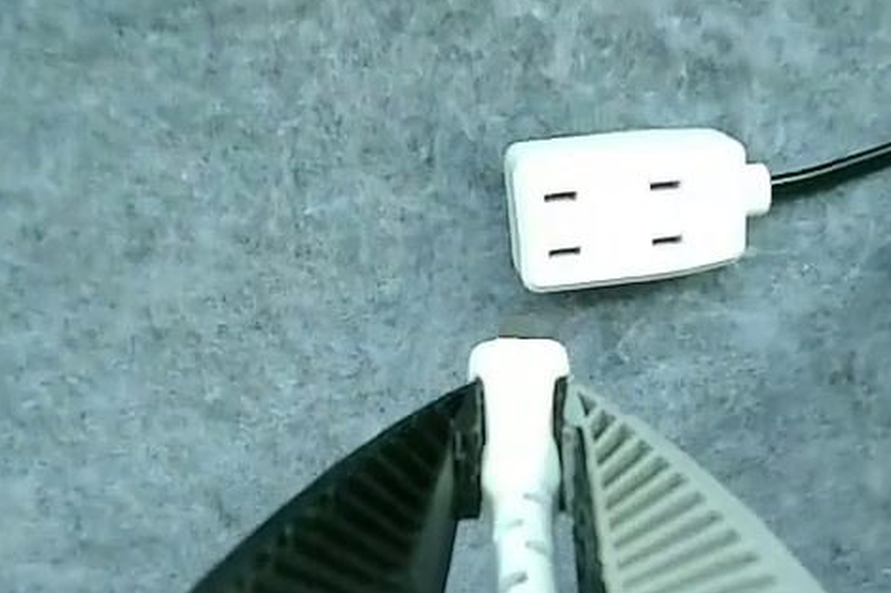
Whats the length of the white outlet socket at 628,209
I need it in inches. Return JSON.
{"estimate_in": 2.4}

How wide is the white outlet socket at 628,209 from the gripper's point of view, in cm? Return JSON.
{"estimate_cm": 3.3}

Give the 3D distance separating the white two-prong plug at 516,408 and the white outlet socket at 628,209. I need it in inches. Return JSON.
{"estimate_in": 2.4}

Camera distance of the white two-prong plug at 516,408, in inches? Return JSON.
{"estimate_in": 5.4}

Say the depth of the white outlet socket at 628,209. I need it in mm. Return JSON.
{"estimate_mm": 181}

